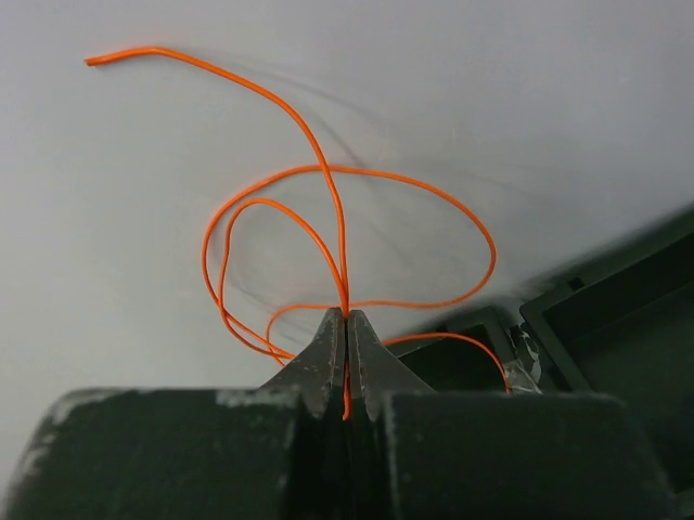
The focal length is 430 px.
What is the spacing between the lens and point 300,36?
0.13 meters

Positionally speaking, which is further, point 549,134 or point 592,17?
point 549,134

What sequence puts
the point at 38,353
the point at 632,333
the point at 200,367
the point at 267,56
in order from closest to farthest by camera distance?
the point at 267,56, the point at 38,353, the point at 200,367, the point at 632,333

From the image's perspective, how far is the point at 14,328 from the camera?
0.665 feet

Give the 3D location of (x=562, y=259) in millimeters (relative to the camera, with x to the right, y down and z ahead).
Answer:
(128, -3, 256)

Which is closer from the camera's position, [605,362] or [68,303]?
[68,303]

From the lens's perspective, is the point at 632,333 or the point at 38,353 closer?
the point at 38,353

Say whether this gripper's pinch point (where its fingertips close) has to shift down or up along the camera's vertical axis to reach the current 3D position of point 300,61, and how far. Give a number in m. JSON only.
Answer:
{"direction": "up", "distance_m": 0.086}

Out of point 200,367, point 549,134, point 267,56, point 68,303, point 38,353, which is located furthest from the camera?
point 200,367

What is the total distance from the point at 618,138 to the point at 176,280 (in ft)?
0.69

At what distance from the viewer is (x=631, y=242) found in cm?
24.9

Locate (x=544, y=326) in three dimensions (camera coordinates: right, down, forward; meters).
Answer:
(0.110, 0.035, 0.240)

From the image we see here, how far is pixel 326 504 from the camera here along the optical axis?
0.229 ft

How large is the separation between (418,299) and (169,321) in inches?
5.50

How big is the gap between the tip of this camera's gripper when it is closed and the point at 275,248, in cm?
6.1

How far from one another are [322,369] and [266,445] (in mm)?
59

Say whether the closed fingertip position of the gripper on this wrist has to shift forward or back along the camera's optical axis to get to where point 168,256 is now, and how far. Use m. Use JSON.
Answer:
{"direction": "forward", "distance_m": 0.040}

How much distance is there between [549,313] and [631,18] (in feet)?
0.51

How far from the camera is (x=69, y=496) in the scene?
29 mm

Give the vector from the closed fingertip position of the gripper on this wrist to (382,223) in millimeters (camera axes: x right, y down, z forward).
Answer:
(16, -38, 47)

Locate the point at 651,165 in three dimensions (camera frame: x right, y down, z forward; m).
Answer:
(0.146, -0.049, 0.205)

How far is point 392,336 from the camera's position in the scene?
284mm

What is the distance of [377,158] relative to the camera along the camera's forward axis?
0.17 meters

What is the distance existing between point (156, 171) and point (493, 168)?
13.8 centimetres

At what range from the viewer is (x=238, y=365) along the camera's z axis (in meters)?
0.27

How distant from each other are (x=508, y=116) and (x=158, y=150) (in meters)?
0.13

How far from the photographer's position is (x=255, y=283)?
0.686ft
